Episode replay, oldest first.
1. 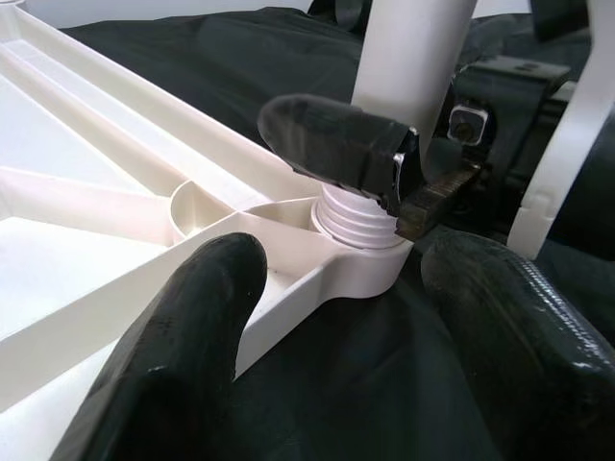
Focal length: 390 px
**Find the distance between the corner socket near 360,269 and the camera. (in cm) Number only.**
17.0

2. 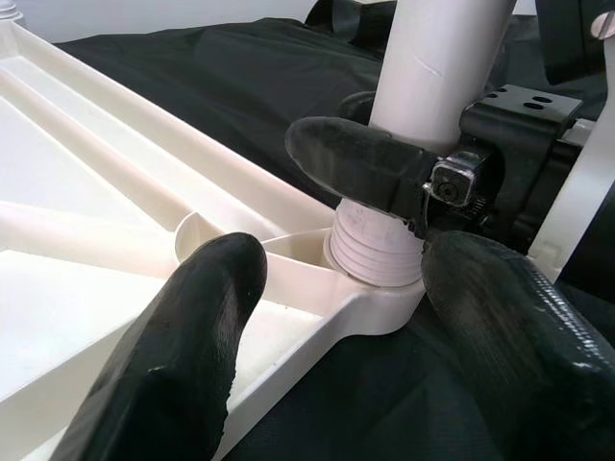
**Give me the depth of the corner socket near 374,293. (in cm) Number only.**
17.0

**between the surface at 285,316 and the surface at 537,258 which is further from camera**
surface at 285,316

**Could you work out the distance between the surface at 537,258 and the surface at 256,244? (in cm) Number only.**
8.0

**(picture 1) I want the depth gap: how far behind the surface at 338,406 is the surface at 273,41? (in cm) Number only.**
31.0

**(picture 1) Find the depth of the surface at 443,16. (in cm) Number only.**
12.3

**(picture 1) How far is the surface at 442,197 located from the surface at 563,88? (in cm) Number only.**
4.7

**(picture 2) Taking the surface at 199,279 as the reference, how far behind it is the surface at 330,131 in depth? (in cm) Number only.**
6.2

